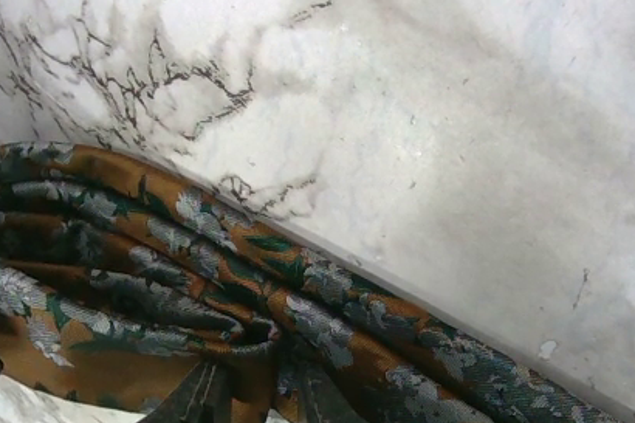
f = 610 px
Horizontally, the fabric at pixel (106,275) is offset from the gripper to the left.
In the gripper's forward direction, the gap from the tips to the fabric measures 0.02 m.
